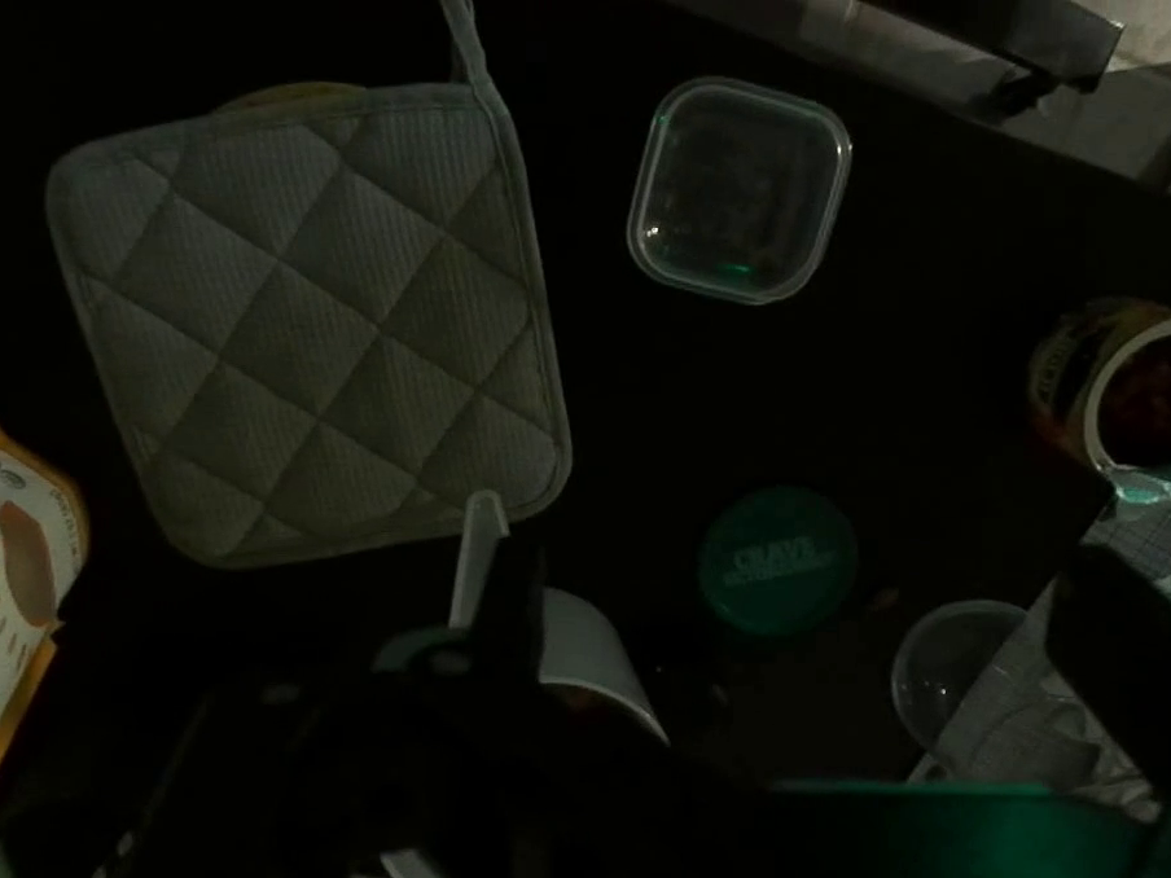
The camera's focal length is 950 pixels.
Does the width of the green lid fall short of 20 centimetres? Yes.
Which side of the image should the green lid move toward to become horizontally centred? Left.
